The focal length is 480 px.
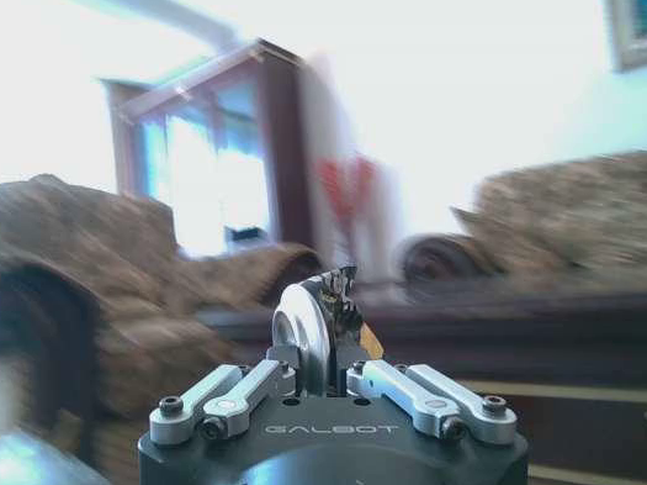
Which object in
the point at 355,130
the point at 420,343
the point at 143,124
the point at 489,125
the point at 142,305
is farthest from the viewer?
the point at 143,124

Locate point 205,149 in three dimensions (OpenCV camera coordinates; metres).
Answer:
(-0.824, -0.642, 3.299)

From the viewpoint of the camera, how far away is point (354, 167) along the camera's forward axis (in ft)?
9.95

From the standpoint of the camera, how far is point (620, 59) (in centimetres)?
228.5

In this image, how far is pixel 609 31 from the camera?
2309 mm

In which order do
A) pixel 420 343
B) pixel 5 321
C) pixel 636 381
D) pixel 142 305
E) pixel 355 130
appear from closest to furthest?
1. pixel 636 381
2. pixel 420 343
3. pixel 5 321
4. pixel 142 305
5. pixel 355 130

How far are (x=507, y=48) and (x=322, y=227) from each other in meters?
1.49

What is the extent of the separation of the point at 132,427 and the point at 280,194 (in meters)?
2.06

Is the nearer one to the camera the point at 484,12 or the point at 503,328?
the point at 503,328

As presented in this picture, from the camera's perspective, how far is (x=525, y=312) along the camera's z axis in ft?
1.73

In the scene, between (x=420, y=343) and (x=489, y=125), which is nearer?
(x=420, y=343)

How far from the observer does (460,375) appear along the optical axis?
59.1 centimetres

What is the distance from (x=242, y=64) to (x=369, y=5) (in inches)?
34.57

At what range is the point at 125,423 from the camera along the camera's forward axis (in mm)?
1090

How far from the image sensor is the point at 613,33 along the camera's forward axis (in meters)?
2.30

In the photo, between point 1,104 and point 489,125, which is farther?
point 1,104

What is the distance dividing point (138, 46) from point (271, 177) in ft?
4.81

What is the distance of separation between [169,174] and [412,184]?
1.80 meters

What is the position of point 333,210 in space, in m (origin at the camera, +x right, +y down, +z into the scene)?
(0.054, -0.194, 2.941)

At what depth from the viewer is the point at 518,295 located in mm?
543

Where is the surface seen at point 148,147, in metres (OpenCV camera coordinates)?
(-1.395, -0.756, 3.748)

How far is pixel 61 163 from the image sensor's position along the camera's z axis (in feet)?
11.61

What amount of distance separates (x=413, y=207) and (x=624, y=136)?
106.6 centimetres
